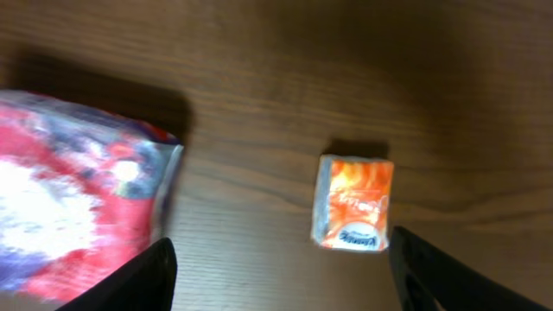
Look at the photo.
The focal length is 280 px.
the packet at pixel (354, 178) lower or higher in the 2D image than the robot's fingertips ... higher
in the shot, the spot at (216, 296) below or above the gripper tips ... below
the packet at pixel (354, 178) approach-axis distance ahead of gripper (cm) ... 11.3
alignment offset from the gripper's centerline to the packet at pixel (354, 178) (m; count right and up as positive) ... +0.060, -0.033
